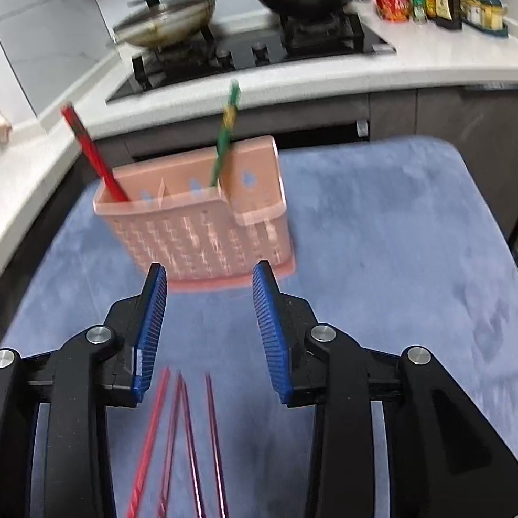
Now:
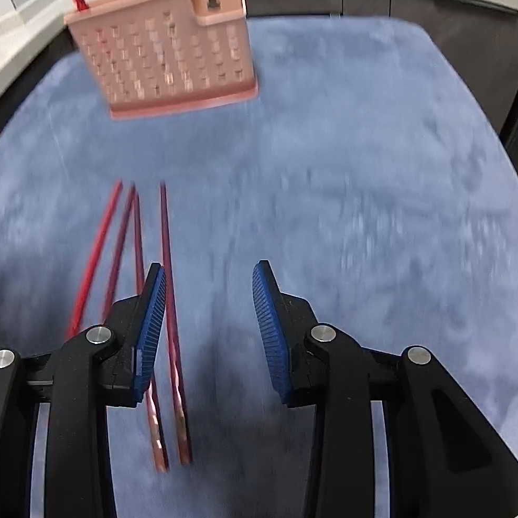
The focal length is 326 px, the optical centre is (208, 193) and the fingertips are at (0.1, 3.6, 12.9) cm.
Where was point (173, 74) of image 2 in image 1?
[211, 259]
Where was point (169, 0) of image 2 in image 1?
[205, 204]
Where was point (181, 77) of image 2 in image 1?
[219, 260]
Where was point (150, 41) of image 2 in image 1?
[187, 236]
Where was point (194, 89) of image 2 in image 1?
[232, 269]
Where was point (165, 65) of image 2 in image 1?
[203, 253]
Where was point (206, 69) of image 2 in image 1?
[243, 252]
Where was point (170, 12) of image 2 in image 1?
[207, 211]
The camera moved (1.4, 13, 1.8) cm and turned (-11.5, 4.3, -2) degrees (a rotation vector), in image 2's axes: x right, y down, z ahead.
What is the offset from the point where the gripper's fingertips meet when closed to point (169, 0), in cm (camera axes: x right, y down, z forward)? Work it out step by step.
In image 1: (205, 204)
Lens distortion: too large to triangulate
Depth ~ 26.4 cm
Right of the camera ~ -3.7 cm
Down from the camera ~ -17.9 cm
Offset = (right, down, depth) - fingertips = (-3.7, -17.9, 26.4) - (0.1, 3.6, 12.9) = (-3.8, -21.5, 13.5) cm
If I closed now, would that point be between the fingertips? no
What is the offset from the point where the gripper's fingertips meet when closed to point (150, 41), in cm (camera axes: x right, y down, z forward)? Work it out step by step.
In image 1: (187, 236)
Lens distortion: too large to triangulate
Depth ~ 30.1 cm
Right of the camera ~ -5.9 cm
Down from the camera ~ -15.3 cm
Offset = (right, down, depth) - fingertips = (-5.9, -15.3, 30.1) - (0.1, 3.6, 12.9) = (-6.0, -18.9, 17.2) cm
If I closed now, would that point be between the fingertips? no
